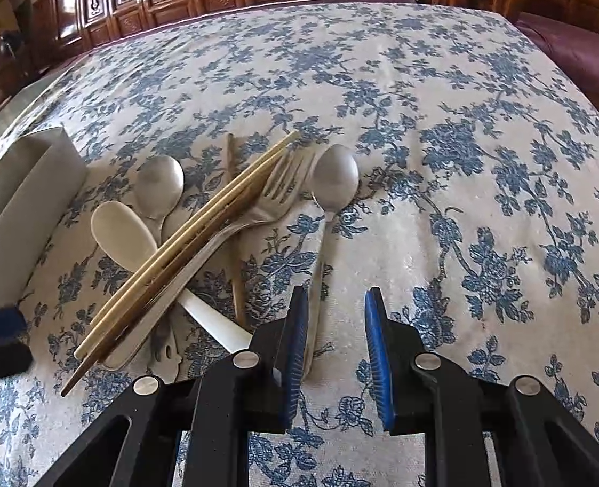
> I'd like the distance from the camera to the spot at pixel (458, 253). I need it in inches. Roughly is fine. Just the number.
6
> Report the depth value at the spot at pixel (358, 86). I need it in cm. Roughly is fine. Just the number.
28
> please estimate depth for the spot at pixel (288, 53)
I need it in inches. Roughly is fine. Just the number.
14
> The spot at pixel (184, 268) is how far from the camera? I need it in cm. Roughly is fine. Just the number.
17
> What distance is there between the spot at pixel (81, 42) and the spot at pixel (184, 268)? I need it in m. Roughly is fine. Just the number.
1.84
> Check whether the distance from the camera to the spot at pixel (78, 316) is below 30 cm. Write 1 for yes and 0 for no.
1
